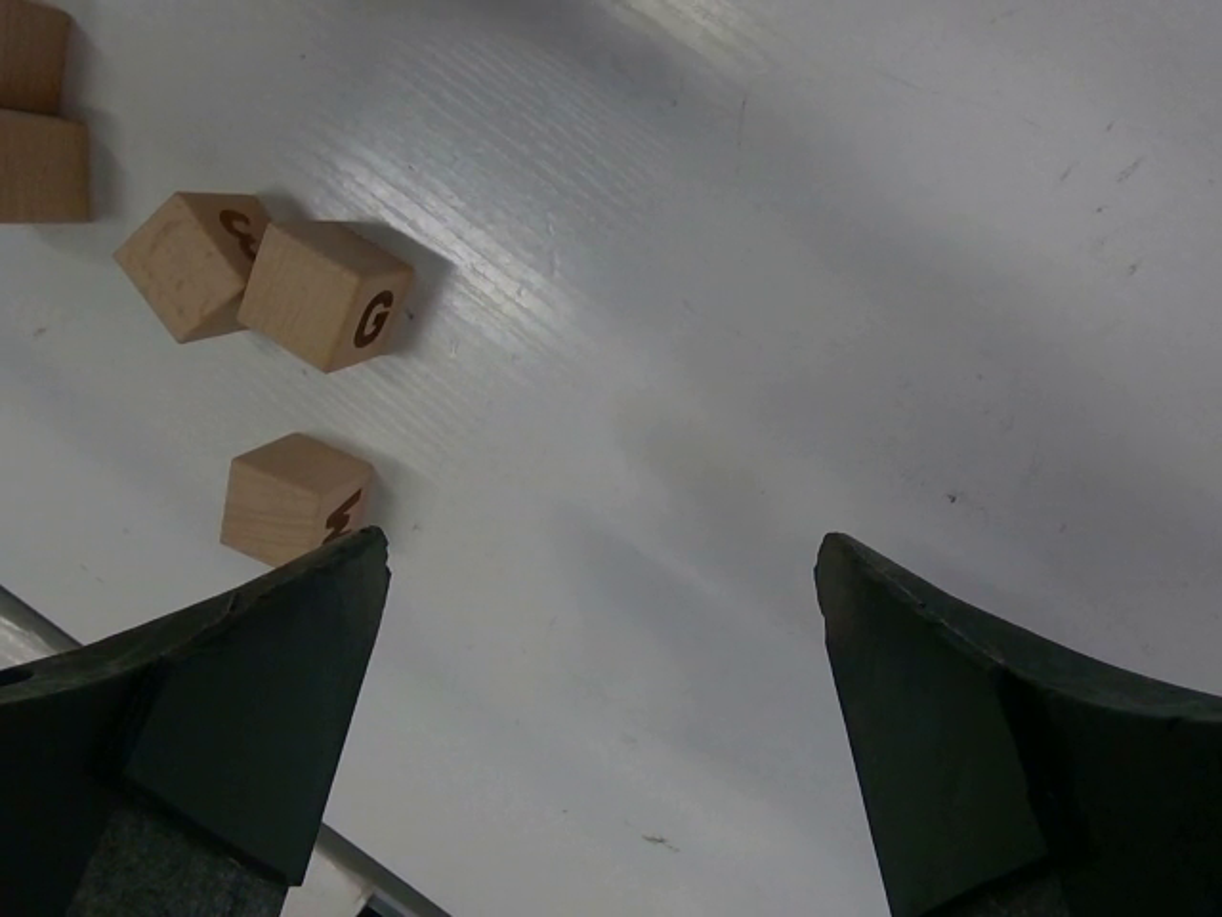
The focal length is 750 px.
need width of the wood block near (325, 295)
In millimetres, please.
39mm
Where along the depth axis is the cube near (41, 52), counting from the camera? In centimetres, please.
21.4cm
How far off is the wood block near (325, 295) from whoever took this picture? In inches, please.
7.6in
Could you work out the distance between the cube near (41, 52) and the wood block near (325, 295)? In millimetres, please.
118mm
